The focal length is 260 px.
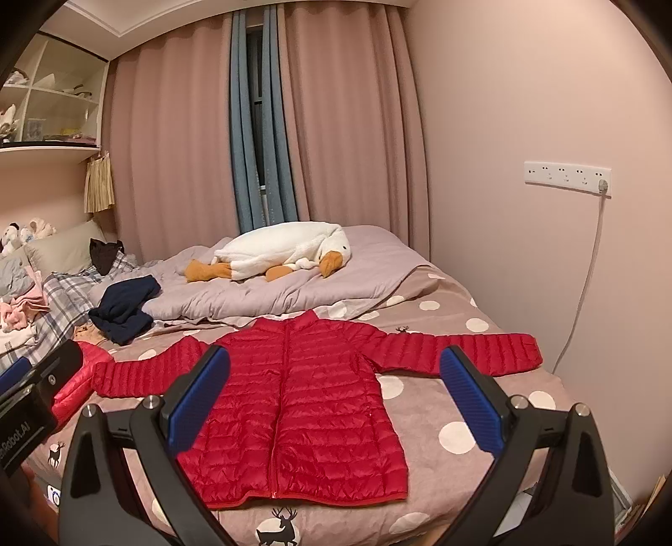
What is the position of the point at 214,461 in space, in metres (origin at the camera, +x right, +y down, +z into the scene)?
(-0.207, 0.321, 0.315)

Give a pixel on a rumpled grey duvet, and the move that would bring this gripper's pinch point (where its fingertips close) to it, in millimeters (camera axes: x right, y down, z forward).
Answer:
(269, 294), offset (-223, 33, 708)

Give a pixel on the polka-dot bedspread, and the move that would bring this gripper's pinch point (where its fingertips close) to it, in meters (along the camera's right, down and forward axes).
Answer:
(454,437), offset (0.203, 0.246, 0.215)

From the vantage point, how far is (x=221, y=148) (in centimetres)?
138.9

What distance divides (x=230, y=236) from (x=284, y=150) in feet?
2.140

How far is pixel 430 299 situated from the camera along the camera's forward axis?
2.723ft

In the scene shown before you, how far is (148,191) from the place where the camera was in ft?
4.556

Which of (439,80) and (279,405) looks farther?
(439,80)

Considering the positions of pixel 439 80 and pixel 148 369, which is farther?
pixel 439 80

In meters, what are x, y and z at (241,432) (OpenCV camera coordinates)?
(-0.167, 0.282, 0.371)

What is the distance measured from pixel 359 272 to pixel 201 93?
1.577m

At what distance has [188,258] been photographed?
1.343m

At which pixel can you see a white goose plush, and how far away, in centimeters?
(282,250), 101.7 centimeters

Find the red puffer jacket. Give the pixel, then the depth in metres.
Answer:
(303, 403), 0.444 metres

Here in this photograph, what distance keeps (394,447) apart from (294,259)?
2.640ft

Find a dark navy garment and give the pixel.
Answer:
(124, 309)

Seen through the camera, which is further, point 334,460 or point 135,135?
point 135,135

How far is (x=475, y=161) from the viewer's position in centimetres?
109.1

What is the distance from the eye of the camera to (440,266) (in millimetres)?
1673

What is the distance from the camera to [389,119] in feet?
4.845

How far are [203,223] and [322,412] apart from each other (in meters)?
1.530

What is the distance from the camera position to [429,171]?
1603 millimetres
